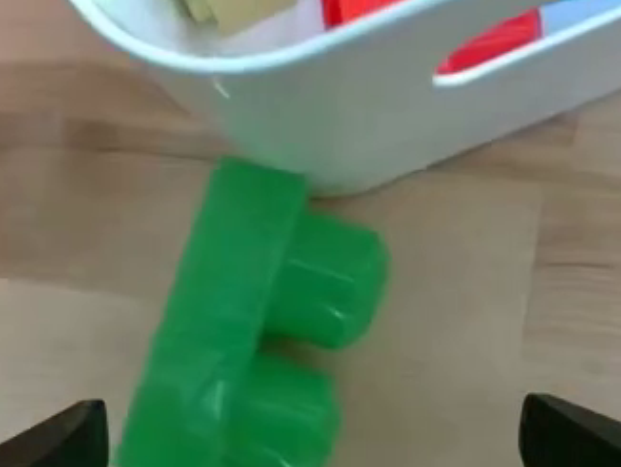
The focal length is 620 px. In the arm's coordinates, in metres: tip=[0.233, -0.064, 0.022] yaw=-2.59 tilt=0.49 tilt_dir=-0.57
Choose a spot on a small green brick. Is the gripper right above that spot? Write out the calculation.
Small green brick: at (244, 334)
Going straight down, the gripper lands at: (346, 423)
Error right in the picture ≈ -0.017 m
Error up in the picture ≈ 0.018 m
Picture right, in the arm's axes = (cos(yaw), sin(yaw)) = (cos(-2.59), sin(-2.59)) = (-0.852, -0.524)
Picture up, in the arm's axes = (-sin(yaw), cos(yaw)) = (0.524, -0.852)
Move = error right × picture right + error up × picture up = -0.017 × (-0.852, -0.524) + 0.018 × (0.524, -0.852) = (0.024, -0.006) m
Target = tip + move = (0.233, -0.064) + (0.024, -0.006) = (0.257, -0.070) m
Distance to move = √(0.024² + (-0.006)²) = 0.025 m
Lined up (within 0.02 m)? 0.025 ≥ 0.02, so no
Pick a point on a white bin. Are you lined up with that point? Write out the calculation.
White bin: at (429, 73)
Going straight down, the gripper lands at: (346, 423)
Error right in the picture ≈ 0.017 m
Error up in the picture ≈ 0.053 m
Picture right, in the arm's axes = (cos(yaw), sin(yaw)) = (cos(-2.59), sin(-2.59)) = (-0.852, -0.524)
Picture up, in the arm's axes = (-sin(yaw), cos(yaw)) = (0.524, -0.852)
Move = error right × picture right + error up × picture up = 0.017 × (-0.852, -0.524) + 0.053 × (0.524, -0.852) = (0.013, -0.054) m
Target = tip + move = (0.233, -0.064) + (0.013, -0.054) = (0.246, -0.118) m
Distance to move = √(0.013² + (-0.054)²) = 0.056 m
Lined up (within 0.02 m)? 0.056 ≥ 0.02, so no
